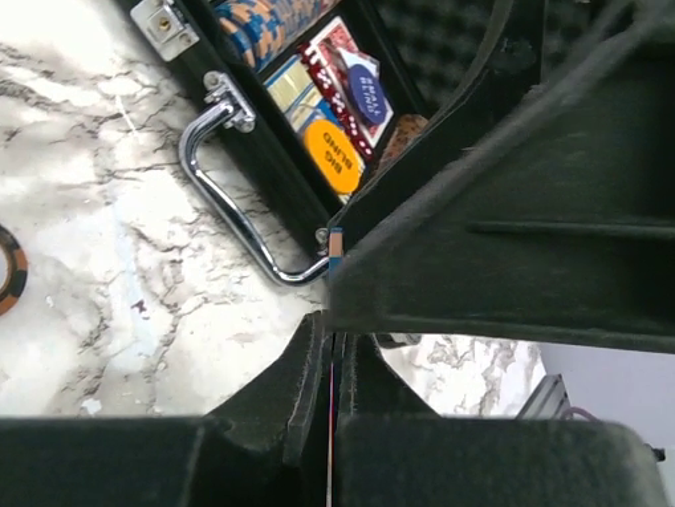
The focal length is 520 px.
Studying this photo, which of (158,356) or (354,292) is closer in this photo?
(354,292)

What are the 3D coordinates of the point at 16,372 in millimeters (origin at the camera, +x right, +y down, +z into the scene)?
(-114, 42, 187)

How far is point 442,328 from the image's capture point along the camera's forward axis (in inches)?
4.26

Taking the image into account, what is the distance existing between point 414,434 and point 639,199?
9.0 centimetres

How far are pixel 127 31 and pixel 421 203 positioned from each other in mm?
231

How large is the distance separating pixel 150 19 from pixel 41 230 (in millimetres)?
118

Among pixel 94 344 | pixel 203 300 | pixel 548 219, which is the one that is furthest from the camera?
pixel 203 300

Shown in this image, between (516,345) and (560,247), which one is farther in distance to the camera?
(516,345)

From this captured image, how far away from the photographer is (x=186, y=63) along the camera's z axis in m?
0.270

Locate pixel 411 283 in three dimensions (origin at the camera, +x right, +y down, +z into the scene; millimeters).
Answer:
(15, 6, 106)

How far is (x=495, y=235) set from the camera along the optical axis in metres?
0.103

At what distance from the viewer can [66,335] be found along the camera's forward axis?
0.672 ft

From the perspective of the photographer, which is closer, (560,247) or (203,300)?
(560,247)

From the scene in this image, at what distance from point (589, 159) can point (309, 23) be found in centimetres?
28.5

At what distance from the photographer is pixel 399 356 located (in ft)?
1.328

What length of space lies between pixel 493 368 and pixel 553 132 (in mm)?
502

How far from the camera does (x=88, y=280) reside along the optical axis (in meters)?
0.218

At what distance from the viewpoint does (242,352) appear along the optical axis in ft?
0.903

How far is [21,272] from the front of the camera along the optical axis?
0.196m

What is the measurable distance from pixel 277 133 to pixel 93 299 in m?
0.130

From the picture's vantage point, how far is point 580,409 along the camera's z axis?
0.722 meters

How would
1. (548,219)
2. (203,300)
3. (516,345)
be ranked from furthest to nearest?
1. (516,345)
2. (203,300)
3. (548,219)

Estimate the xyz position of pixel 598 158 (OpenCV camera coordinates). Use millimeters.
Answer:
(51, -18, 99)
